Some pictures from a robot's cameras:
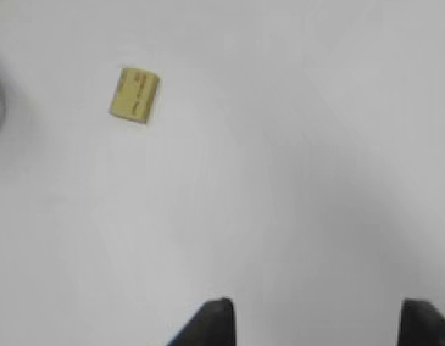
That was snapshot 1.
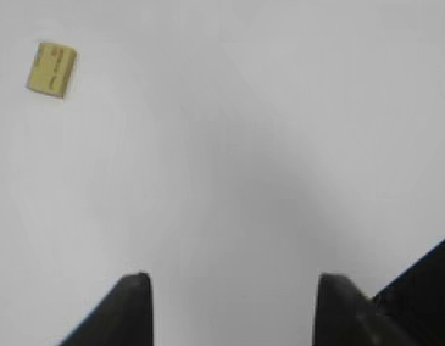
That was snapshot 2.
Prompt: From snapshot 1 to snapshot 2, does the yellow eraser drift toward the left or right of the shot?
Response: left

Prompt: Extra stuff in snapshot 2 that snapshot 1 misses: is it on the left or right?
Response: right

